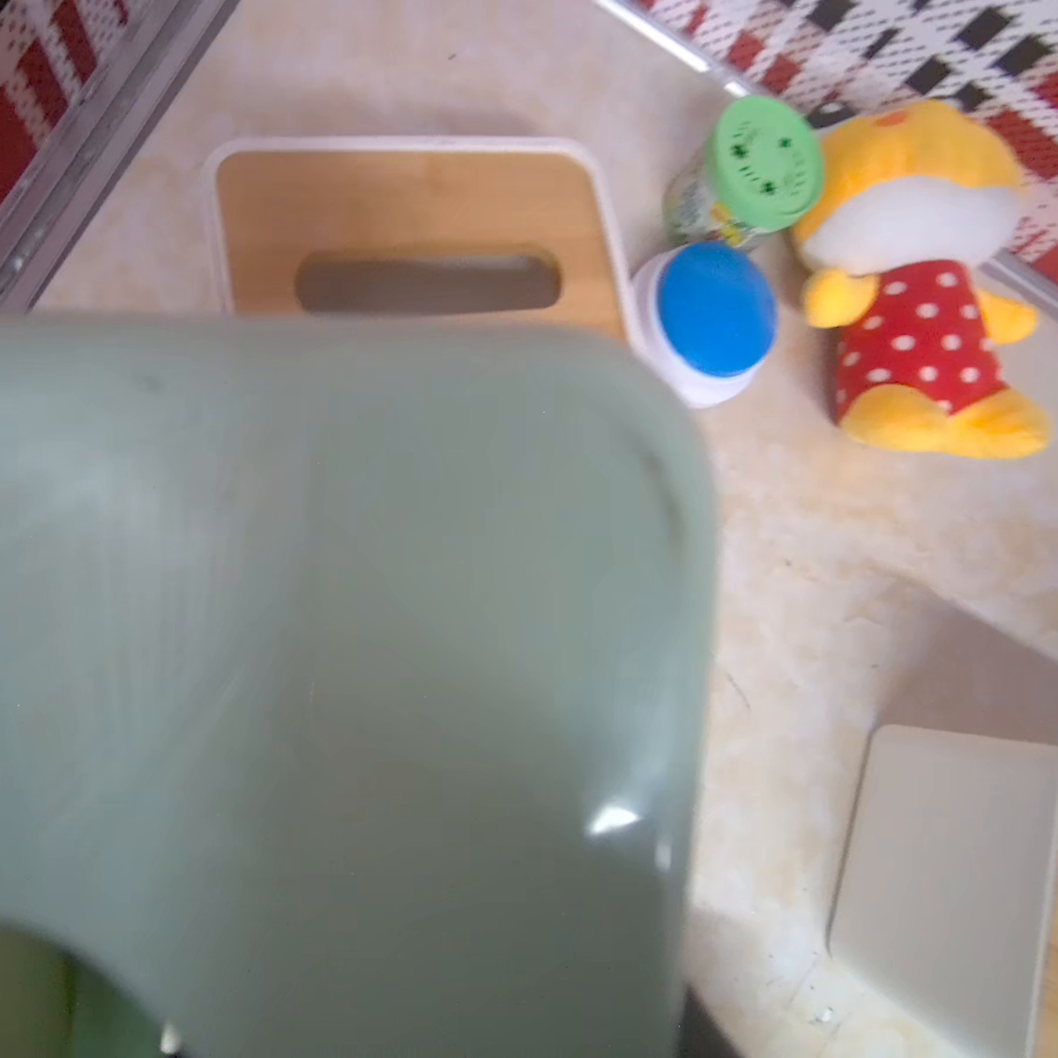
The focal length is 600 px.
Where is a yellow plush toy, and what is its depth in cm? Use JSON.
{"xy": [914, 214], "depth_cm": 31.8}
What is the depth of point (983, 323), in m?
0.325
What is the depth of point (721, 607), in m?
0.332
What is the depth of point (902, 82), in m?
0.403
